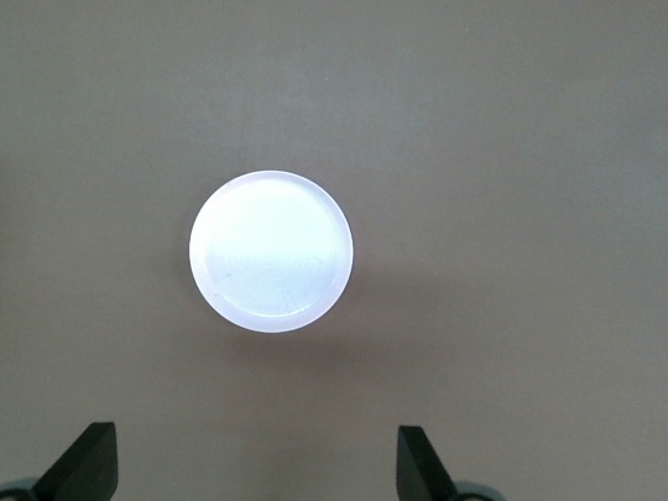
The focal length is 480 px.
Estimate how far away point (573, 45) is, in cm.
51.1
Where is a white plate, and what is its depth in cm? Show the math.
Location: (271, 241)
Endpoints: (189, 251), (351, 251)
Span in the image = 351 - 189 = 162 px
Physical span ≈ 18.3 cm
Depth = focal length × physical span / span in the image = 480 × 18.3 / 162 = 54.2 cm
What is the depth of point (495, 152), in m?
0.532
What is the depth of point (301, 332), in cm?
57.2
